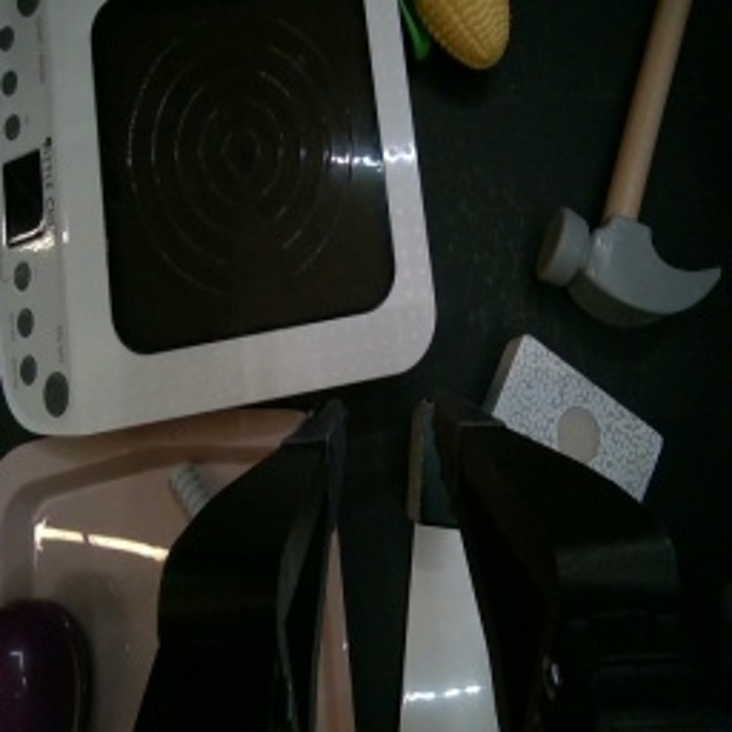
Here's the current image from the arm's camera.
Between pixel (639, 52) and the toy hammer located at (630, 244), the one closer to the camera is the toy hammer located at (630, 244).
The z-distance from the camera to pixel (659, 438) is 218 millimetres.
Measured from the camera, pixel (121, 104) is 214 millimetres away.
